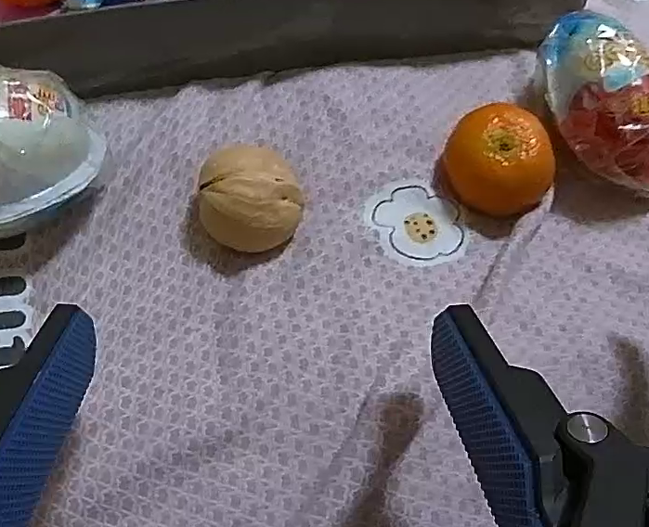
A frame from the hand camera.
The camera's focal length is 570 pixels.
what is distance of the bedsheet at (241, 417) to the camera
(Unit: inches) 6 inches
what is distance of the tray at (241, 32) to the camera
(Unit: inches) 8 inches
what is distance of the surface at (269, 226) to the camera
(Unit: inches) 6 inches
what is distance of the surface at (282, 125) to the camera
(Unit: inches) 8 inches
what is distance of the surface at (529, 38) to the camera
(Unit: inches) 10 inches
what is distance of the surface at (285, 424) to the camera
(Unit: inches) 6 inches
